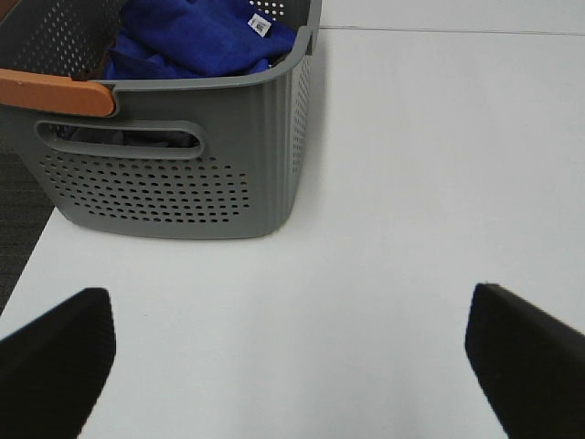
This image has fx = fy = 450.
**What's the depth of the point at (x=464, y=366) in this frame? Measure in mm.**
358

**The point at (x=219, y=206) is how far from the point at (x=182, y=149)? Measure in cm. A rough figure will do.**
7

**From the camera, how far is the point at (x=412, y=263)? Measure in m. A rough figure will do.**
0.42

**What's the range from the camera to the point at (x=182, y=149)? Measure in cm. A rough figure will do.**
33

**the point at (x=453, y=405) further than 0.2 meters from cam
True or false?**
True

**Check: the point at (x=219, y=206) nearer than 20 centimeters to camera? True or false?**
False

